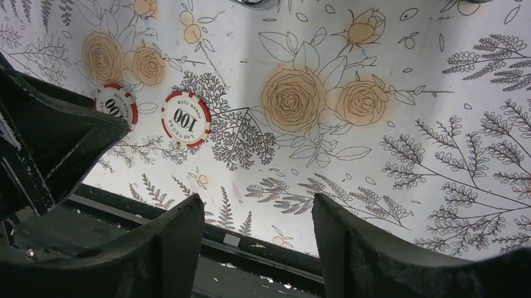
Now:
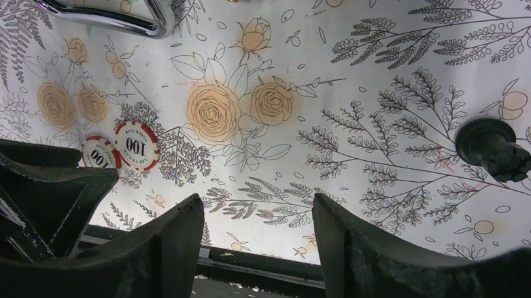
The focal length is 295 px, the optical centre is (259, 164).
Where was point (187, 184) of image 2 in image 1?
[240, 169]
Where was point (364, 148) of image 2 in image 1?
[450, 165]
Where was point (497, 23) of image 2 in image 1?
out of view
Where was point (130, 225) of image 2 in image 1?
[160, 201]
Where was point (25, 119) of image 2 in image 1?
[60, 67]
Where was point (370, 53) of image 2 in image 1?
[488, 71]
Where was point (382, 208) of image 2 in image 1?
[450, 227]
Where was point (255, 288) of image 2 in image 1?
[288, 285]
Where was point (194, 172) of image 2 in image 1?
[252, 158]
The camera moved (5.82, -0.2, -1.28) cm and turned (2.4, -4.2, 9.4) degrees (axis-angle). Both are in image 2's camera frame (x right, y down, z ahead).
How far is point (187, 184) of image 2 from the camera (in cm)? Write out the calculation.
In image 1: (240, 169)
Lens distortion: small
Corrected for the turn = (240, 169) rotated by (-2.4, 4.2, -9.4) degrees = (264, 183)
Disparity in x = 264 − 187 = 77 px
Pixels from centre = 264 − 259 = 5 px
Depth = (focal length × move right − pixels from centre × move ahead) ÷ disparity = (295 × 5.82 − 5 × (-1.28)) ÷ 77 = (1716.9 − (-6.4)) ÷ 77 = 1723.3 ÷ 77 = 22.4 cm
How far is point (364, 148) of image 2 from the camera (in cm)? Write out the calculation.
In image 1: (450, 165)
Lens distortion: small
Corrected for the turn = (450, 165) rotated by (-2.4, 4.2, -9.4) degrees = (480, 143)
Disparity in x = 480 − 364 = 116 px
Pixels from centre = 480 − 259 = 221 px
Depth = (focal length × move right − pixels from centre × move ahead) ÷ disparity = (295 × 5.82 − 221 × (-1.28)) ÷ 116 = (1716.9 − (-282.88)) ÷ 116 = 1999.78 ÷ 116 = 17.2 cm
